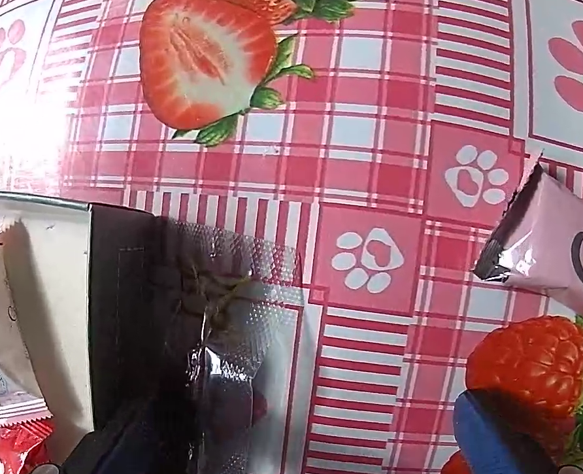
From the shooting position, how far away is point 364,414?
11.1 centimetres

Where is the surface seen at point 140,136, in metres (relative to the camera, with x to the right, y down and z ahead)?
(-0.050, -0.034, 0.126)

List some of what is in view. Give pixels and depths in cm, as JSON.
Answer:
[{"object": "worktop", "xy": [371, 149], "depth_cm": 11.1}, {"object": "silver foil packet", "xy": [234, 378], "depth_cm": 11.7}]

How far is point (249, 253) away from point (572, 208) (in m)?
0.093

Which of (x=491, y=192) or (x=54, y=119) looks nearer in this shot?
(x=491, y=192)

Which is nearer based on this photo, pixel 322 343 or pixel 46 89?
pixel 322 343

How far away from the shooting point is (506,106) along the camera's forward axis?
10.4 centimetres

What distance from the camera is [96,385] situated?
0.092 meters

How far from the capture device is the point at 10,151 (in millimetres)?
137

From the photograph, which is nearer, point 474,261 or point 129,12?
point 474,261

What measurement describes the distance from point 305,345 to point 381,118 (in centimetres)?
6.9

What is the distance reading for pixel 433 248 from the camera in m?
0.108

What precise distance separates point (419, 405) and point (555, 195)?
72 mm

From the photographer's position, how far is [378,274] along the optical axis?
4.33 inches

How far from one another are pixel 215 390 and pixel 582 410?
0.400 feet

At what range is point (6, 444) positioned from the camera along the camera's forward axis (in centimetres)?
11.6

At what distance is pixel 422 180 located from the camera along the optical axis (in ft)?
0.354

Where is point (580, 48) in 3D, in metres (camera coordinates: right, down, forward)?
(0.095, -0.067, 0.099)
